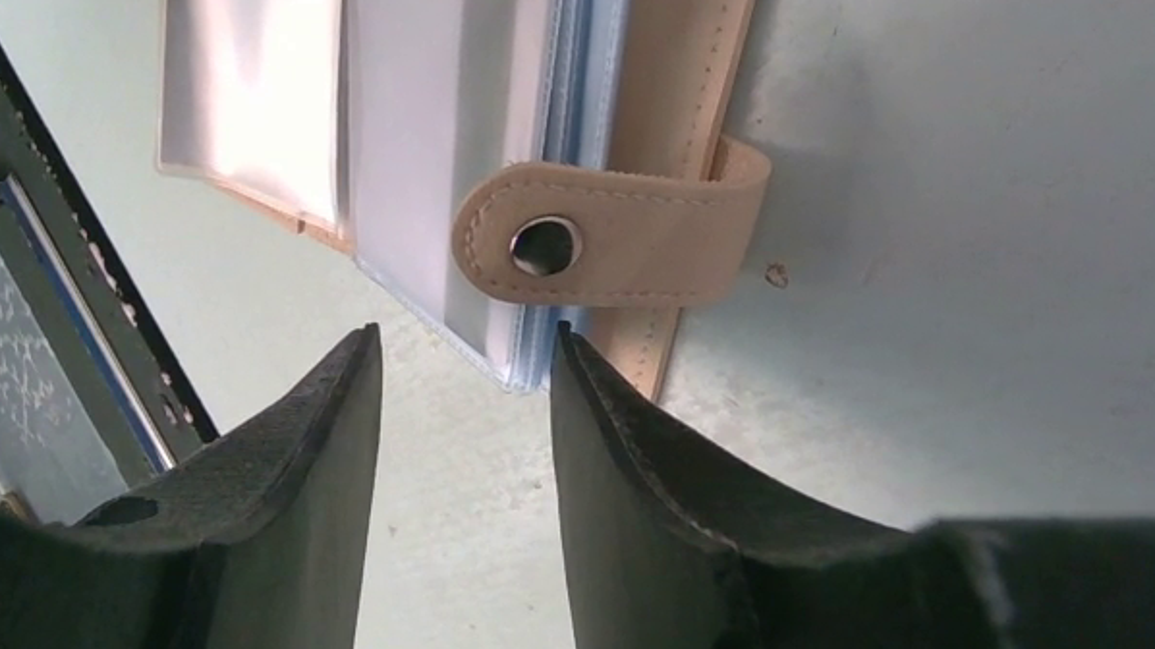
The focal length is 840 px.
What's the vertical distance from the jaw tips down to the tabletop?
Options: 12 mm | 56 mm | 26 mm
26 mm
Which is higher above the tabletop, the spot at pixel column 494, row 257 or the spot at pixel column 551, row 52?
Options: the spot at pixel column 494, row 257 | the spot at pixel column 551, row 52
the spot at pixel column 494, row 257
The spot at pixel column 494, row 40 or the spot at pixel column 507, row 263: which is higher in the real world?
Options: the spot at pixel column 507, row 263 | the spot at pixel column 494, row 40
the spot at pixel column 507, row 263
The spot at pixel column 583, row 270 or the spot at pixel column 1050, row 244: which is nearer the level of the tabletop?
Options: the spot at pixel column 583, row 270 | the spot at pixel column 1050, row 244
the spot at pixel column 1050, row 244
